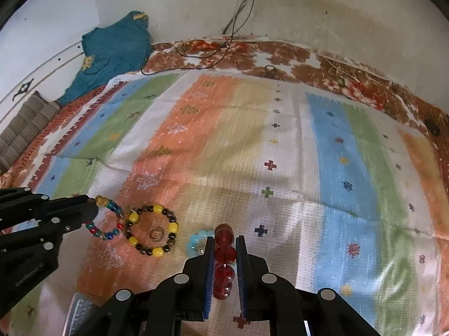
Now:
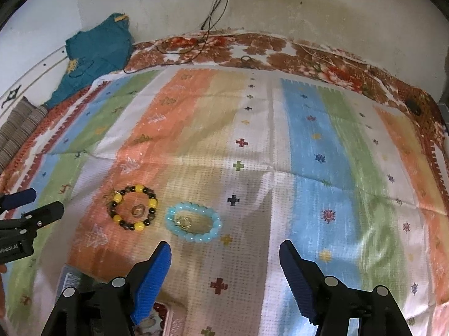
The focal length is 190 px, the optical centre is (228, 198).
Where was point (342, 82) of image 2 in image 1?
[365, 99]
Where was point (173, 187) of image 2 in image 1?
[195, 211]
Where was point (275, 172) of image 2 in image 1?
[305, 202]
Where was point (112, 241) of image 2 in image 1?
[127, 264]
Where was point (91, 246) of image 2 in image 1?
[103, 267]
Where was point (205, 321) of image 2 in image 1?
out of view
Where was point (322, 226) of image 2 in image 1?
[346, 260]
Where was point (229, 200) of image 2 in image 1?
[256, 230]
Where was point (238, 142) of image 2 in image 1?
[266, 164]
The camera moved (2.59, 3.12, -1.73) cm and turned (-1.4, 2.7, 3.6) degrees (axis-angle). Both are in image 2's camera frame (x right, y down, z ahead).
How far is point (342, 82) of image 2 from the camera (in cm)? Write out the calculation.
Same point in image 1: (365, 99)
Lens distortion: too large to triangulate
Estimated depth ~ 49.7 cm
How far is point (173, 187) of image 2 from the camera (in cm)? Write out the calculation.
Same point in image 1: (195, 211)
Lens distortion: small
Without the rotation = (195, 211) rotated by (1.4, -2.7, -3.6) degrees = (187, 209)
Shift in y = 209 - 187 = 22 px
Pixels from centre = 209 - 198 = 11 px
Depth = (focal length * move down - pixels from centre * move ahead) / shift = (190 * 3.12 - 11 * (-1.73)) / 22 = (592.8 - (-19.03)) / 22 = 611.83 / 22 = 27.8 cm
